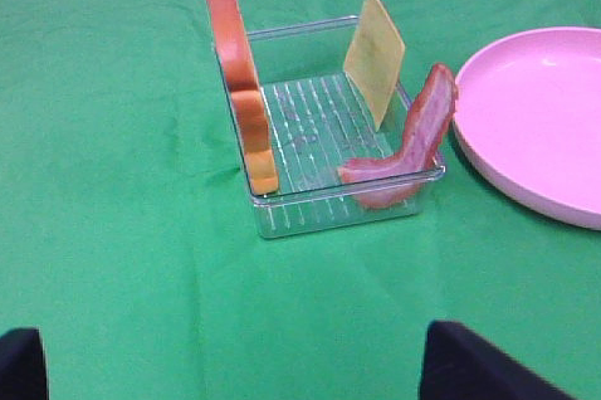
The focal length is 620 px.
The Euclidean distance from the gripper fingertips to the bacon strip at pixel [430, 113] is 347 mm.
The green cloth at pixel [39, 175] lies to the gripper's left.
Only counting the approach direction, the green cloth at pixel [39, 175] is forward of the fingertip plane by 382 mm.
